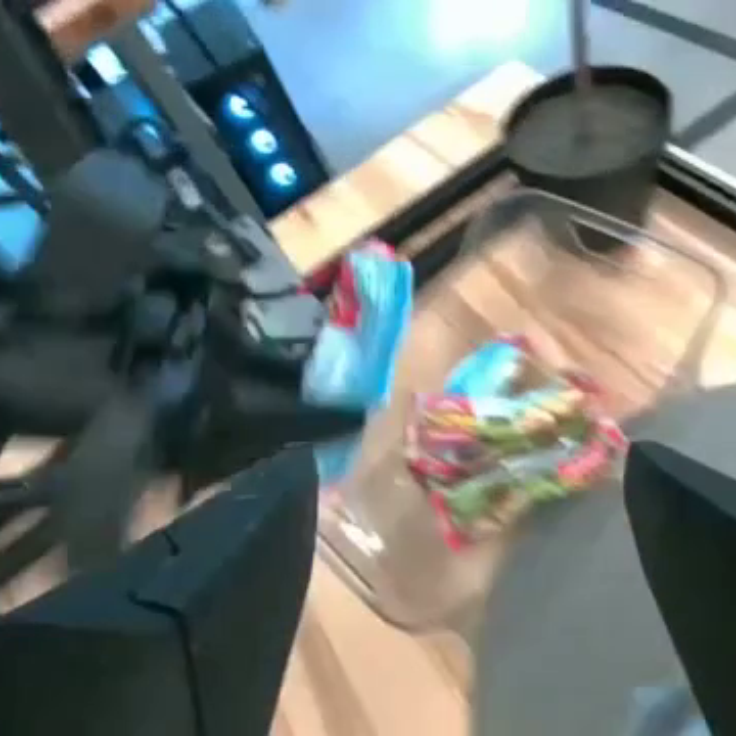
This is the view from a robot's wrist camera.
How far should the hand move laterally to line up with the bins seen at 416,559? 1.7 centimetres left.
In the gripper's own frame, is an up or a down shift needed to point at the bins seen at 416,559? Down.
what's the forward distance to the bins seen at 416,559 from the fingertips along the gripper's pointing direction ~26.6 centimetres.
